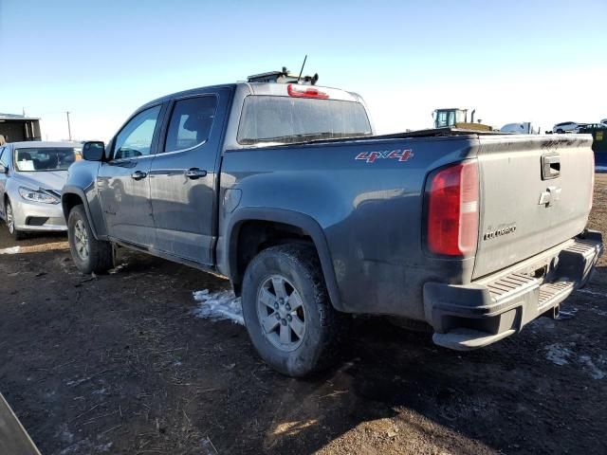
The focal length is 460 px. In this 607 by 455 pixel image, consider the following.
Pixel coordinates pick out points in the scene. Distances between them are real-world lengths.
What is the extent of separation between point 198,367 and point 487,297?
7.01 ft

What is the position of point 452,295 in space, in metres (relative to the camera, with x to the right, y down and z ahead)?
(0.72, 0.33, 2.23)

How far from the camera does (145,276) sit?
19.0 feet

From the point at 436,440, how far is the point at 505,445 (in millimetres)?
348

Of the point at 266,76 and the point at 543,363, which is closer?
the point at 543,363

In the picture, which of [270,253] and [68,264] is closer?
[270,253]

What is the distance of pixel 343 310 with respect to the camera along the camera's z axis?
8.87 feet

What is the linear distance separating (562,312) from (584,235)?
3.02ft

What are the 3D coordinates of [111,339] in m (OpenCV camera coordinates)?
(-1.63, 0.95, 3.92)

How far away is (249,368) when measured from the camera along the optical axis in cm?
334

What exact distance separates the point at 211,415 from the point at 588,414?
2.19m

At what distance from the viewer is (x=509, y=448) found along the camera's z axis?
2.40m

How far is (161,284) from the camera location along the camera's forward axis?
213 inches

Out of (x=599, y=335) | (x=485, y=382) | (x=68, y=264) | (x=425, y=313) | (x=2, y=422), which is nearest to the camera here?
(x=2, y=422)

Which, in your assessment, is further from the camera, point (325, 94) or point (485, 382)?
point (325, 94)

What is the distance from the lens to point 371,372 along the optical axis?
10.6 ft

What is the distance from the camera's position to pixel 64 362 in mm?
3551

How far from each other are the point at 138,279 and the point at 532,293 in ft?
15.0

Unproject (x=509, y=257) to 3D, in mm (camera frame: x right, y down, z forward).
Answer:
(1136, 165, 2545)

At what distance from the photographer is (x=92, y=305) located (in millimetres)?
4793

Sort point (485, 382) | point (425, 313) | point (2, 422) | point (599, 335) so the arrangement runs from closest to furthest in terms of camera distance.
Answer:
point (2, 422) < point (425, 313) < point (485, 382) < point (599, 335)

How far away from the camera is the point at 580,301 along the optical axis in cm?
428

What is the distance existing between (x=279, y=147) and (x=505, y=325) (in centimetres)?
173
